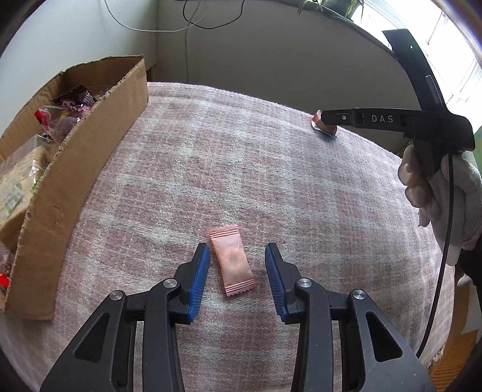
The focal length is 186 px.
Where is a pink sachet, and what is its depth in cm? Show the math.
Position in the image: (232, 262)
Endpoints: (218, 263), (246, 255)
Size in the image = sqrt((246 - 218)^2 + (263 - 255)^2) = 29 px
True size: about 2.0 cm
Distance = focal length * true size / size in the image = 186 * 2.0 / 29 = 12.8 cm
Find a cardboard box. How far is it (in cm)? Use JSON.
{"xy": [90, 151], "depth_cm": 10.6}
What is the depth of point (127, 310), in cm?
6.0
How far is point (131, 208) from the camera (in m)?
0.128
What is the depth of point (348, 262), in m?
0.142
